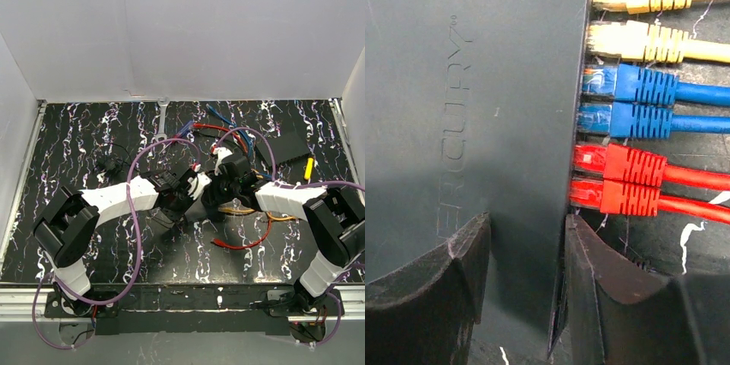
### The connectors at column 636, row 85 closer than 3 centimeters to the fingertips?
no

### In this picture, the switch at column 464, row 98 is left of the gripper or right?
left

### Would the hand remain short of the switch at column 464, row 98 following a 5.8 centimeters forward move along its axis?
no

